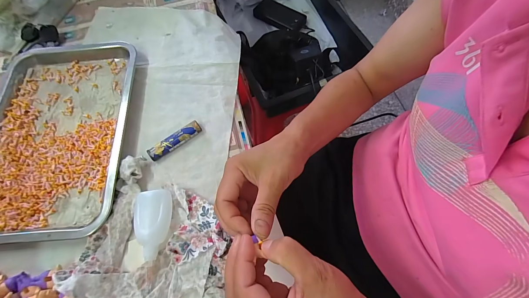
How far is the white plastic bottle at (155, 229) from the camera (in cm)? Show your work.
Edges: (154, 190), (151, 260)
Actual size ~ 8.6 cm
Size in the image = sqrt((154 - 151)**2 + (260 - 190)**2) = 70 px
Focal length ~ 250 px
Distance from the camera = focal length * actual size / size in the image = 250 * 8.6 / 70 = 30.7 cm
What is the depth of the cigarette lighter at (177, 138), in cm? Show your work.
Edges: (149, 156), (199, 125)
Actual size ~ 8.5 cm
Size in the image = sqrt((199 - 149)**2 + (156 - 125)**2) = 59 px
Distance from the camera = focal length * actual size / size in the image = 250 * 8.5 / 59 = 36.0 cm
